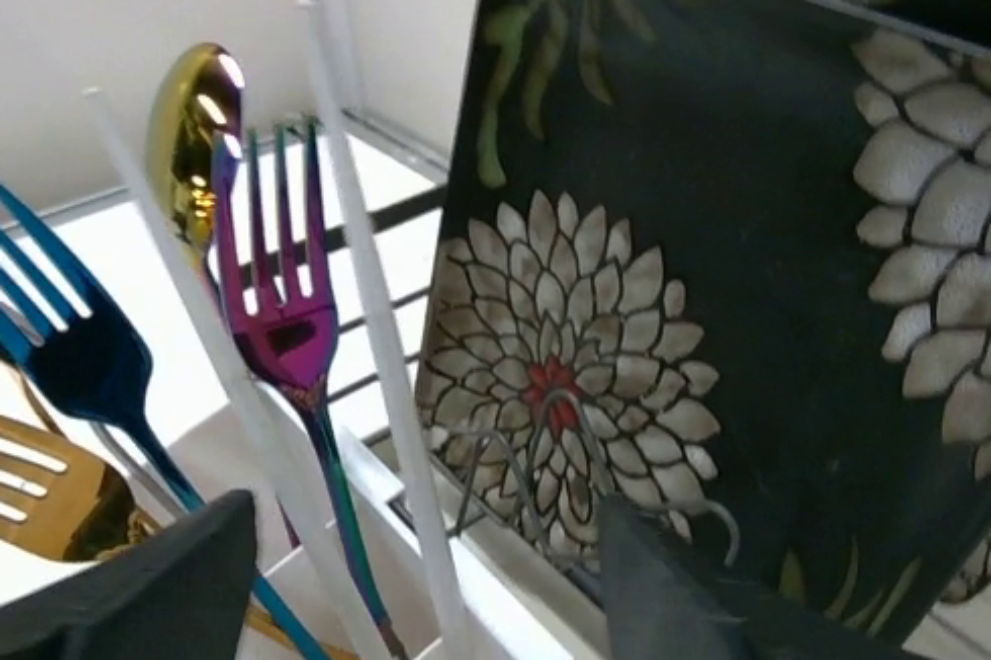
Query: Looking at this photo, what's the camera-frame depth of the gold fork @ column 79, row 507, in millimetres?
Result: 177 millimeters.
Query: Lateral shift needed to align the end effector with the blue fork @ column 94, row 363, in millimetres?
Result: 71 millimeters left.
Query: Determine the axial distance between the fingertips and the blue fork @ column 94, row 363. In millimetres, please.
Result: 33 millimeters.
